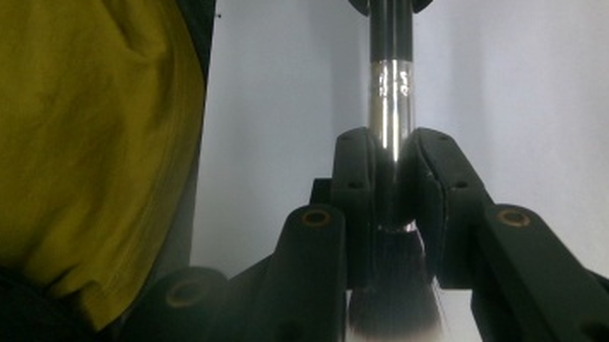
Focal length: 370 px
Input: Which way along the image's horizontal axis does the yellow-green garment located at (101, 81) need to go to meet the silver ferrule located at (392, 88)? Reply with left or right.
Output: right
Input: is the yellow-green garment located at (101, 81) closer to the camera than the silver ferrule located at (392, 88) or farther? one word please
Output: farther
